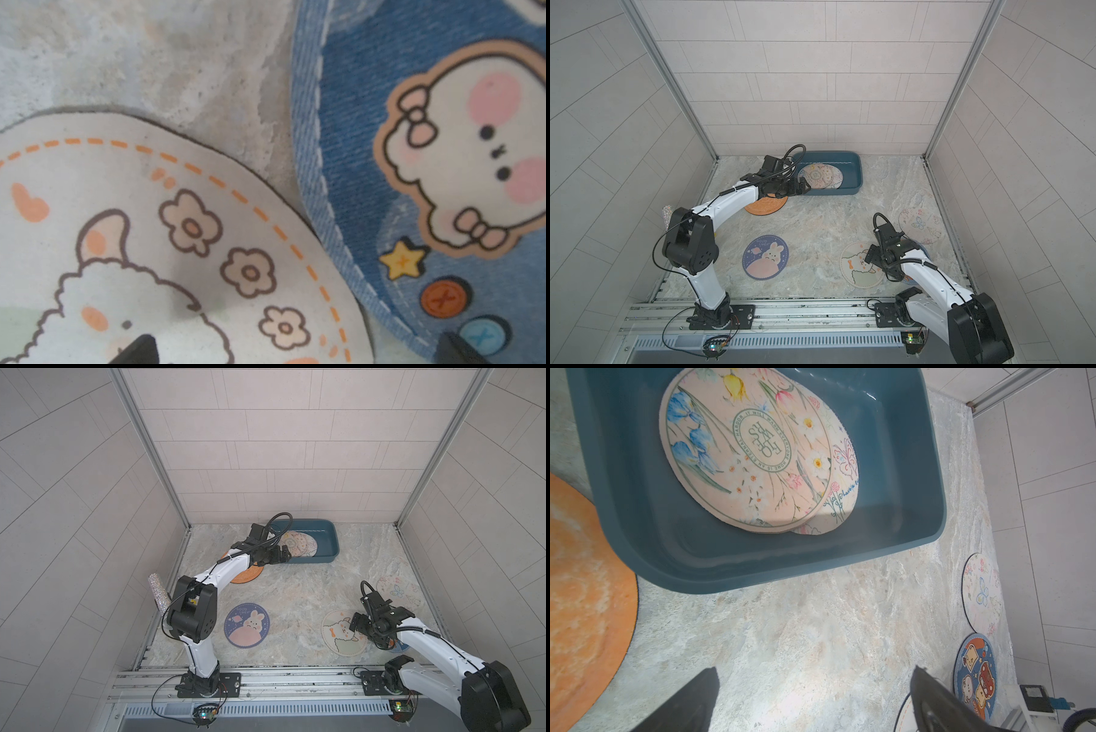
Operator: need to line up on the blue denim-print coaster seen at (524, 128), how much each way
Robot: right 5.3cm, up 6.6cm
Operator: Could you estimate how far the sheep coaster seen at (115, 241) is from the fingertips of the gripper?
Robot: 6.8cm
